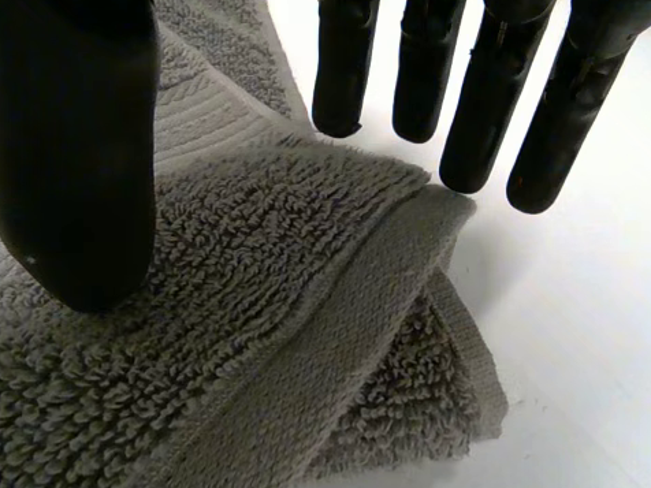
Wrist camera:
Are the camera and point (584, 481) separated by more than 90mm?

Yes.

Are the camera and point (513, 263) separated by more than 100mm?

Yes.

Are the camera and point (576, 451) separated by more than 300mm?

No.

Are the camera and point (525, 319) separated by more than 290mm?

No.

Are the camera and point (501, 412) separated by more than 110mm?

Yes.

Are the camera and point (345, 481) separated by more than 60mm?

Yes.

